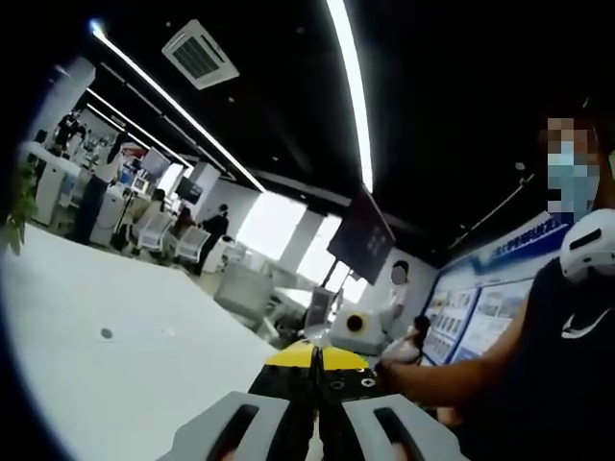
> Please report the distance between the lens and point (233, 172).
About 5.45 meters.
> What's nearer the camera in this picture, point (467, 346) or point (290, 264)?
Point (467, 346).
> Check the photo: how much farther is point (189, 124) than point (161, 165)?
About 1.03 meters.
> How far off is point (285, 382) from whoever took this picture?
About 0.07 meters.
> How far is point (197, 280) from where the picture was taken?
About 3.05 meters.
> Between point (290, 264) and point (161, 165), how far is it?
About 3.68 meters.
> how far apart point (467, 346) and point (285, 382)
About 2.36 meters.
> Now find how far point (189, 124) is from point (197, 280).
About 3.54 meters.
